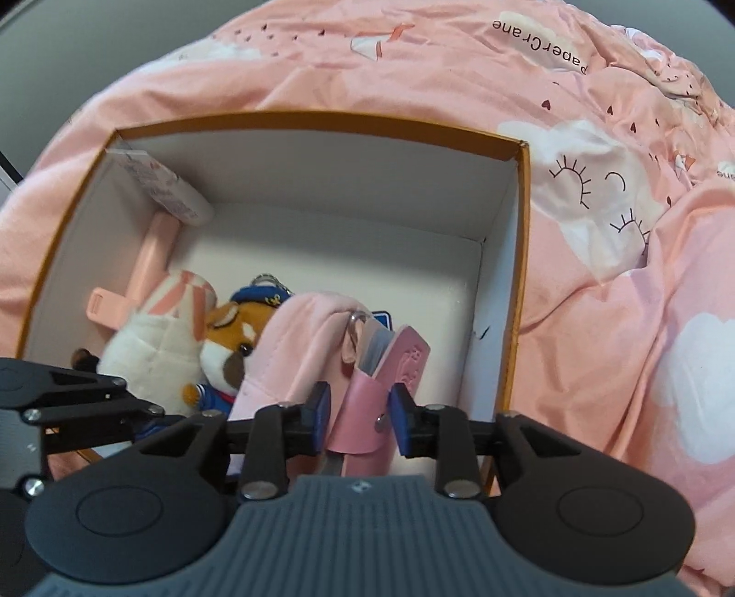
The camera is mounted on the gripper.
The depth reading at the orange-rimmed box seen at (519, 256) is 138 millimetres.
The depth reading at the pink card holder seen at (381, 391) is 138 millimetres.
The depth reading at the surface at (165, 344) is 191 millimetres.
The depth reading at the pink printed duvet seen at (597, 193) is 265 millimetres.
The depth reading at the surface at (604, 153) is 250 millimetres.
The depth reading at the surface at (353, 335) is 155 millimetres.
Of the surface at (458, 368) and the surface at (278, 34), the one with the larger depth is the surface at (278, 34).
